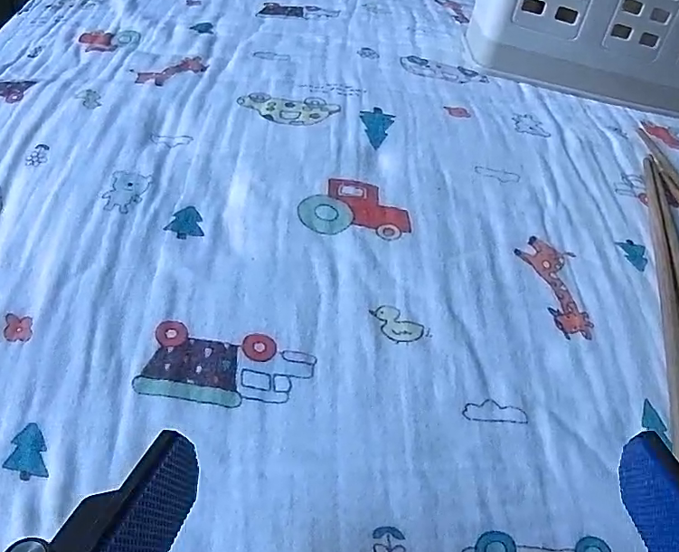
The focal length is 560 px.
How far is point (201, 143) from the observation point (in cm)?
24.7

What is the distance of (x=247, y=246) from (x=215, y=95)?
0.360 ft

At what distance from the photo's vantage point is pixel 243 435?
16.0 cm

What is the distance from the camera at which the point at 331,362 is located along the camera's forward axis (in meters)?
0.180

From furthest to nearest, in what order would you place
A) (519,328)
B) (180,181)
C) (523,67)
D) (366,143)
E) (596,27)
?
(523,67) → (596,27) → (366,143) → (180,181) → (519,328)

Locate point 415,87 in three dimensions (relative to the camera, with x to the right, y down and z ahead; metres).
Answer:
(0.041, -0.107, 0.303)

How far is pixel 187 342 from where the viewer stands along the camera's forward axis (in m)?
0.178

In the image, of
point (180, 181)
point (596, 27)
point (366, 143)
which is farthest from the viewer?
point (596, 27)

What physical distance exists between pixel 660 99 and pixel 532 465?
11.79 inches

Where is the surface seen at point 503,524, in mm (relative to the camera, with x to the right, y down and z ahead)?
(47, 73, 148)

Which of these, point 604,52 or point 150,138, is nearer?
point 150,138

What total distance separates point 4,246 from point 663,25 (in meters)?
0.380

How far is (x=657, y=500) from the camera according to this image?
0.086m

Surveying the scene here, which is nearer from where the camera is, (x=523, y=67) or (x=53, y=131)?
(x=53, y=131)

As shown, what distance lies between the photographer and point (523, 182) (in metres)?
0.253

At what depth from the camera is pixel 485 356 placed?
0.187m

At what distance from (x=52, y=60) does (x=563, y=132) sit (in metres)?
0.308

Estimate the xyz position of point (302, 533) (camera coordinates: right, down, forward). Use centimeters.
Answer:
(-1.2, 7.0, 14.2)

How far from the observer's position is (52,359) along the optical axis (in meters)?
0.167

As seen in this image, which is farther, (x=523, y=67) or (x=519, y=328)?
(x=523, y=67)

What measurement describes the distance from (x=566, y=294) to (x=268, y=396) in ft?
0.406

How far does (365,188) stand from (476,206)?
0.049 meters

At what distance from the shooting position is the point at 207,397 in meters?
0.166
